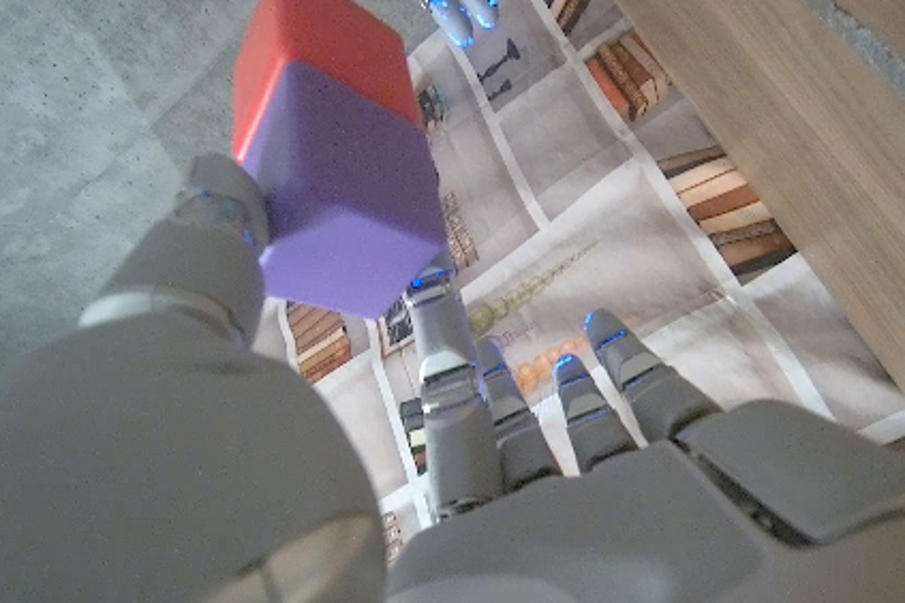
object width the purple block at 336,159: 0.055m.
